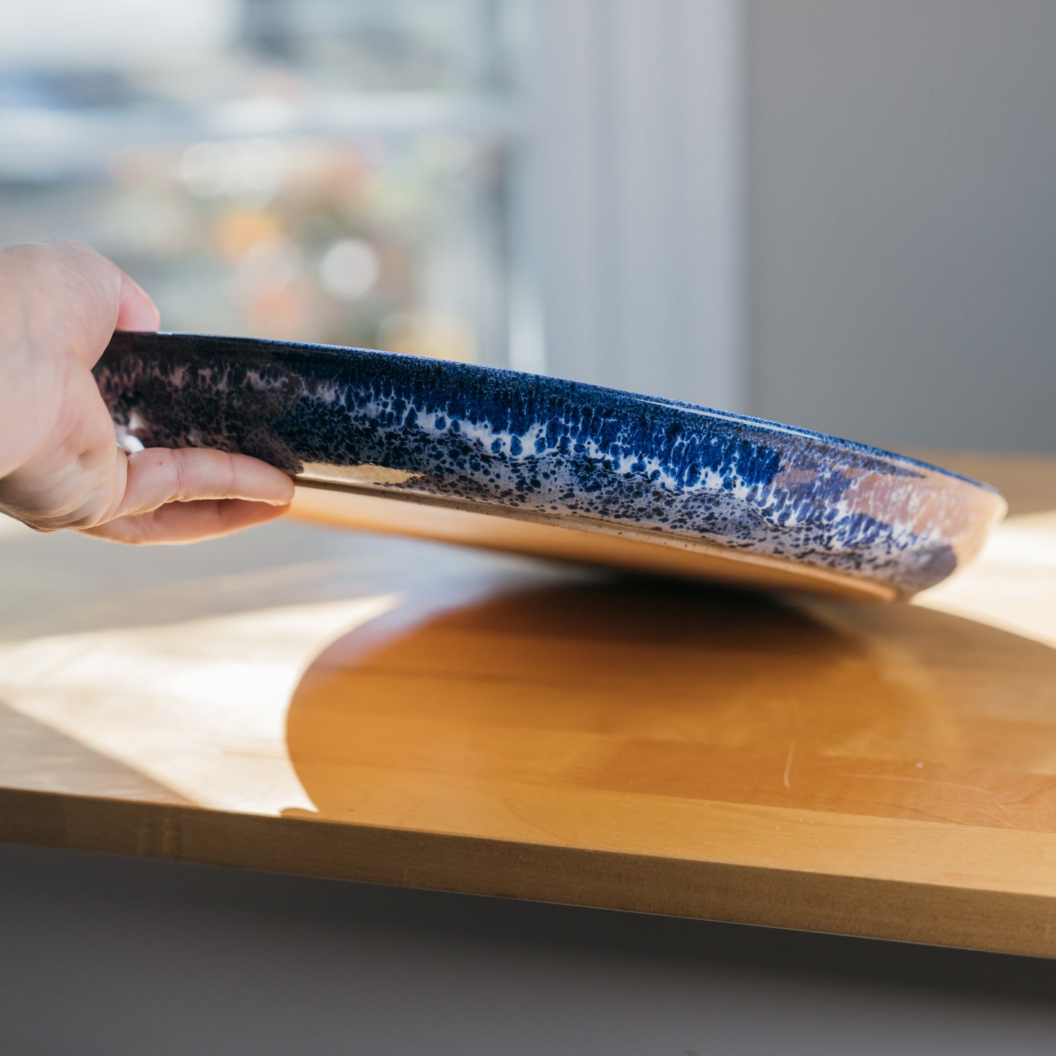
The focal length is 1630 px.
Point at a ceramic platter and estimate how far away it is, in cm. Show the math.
Location: (552, 467)
Opposite edges: (95, 372), (975, 543)
Size in the image = √((975 − 95)² + (543 − 372)²) = 896 px
Actual size ≈ 32.0 cm
Depth = focal length × actual size / size in the image = 1630 × 32.0 / 896 = 58.2 cm
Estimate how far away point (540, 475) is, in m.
0.56
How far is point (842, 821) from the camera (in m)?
0.55
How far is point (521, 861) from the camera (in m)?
0.54
